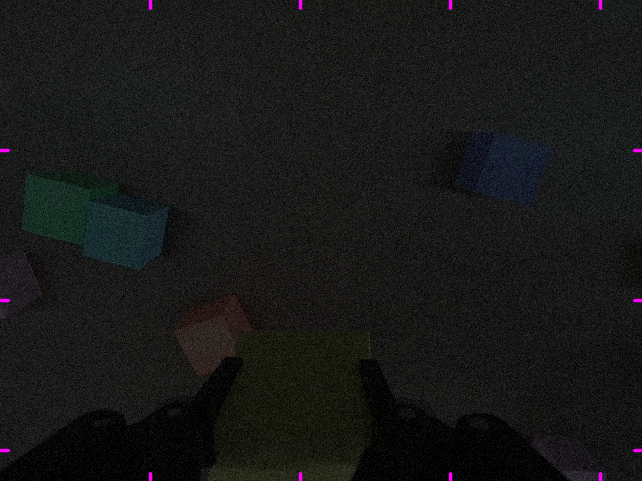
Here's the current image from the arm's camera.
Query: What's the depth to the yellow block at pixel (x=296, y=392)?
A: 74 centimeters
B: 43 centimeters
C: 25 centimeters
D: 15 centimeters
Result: D: 15 centimeters
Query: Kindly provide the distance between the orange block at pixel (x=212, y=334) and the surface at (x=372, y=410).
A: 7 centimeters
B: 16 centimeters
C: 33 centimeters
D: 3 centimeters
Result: C: 33 centimeters
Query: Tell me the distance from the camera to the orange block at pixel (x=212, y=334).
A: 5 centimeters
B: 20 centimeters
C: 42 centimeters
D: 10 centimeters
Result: C: 42 centimeters
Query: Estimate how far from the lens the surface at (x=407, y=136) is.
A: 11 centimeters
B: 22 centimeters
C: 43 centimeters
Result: C: 43 centimeters
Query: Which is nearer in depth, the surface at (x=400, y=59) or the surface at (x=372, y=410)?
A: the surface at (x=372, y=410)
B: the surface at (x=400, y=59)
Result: A: the surface at (x=372, y=410)
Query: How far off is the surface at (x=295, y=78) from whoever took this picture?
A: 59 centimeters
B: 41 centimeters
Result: B: 41 centimeters
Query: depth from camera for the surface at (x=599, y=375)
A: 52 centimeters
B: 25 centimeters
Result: A: 52 centimeters
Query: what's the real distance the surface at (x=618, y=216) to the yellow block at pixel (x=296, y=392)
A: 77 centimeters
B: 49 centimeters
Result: B: 49 centimeters
